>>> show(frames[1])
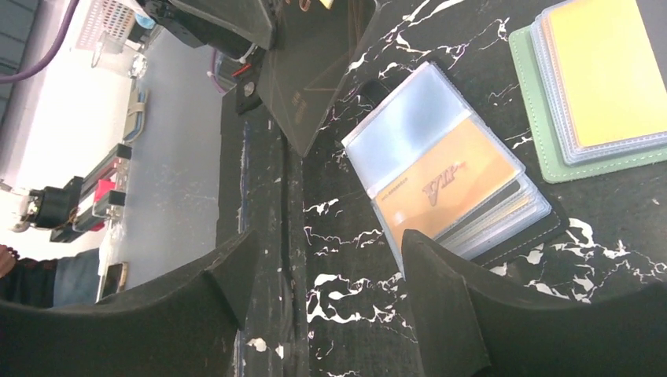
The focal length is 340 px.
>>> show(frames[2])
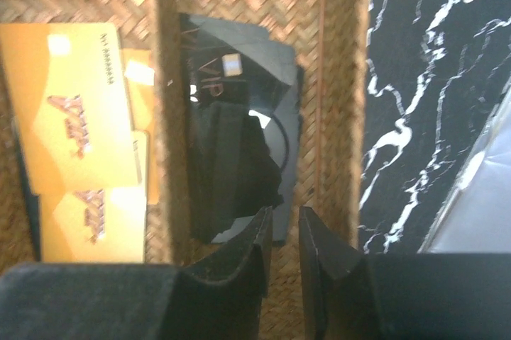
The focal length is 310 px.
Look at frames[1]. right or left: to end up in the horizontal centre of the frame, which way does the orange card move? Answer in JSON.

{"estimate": "left"}

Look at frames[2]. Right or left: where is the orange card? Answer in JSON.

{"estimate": "left"}

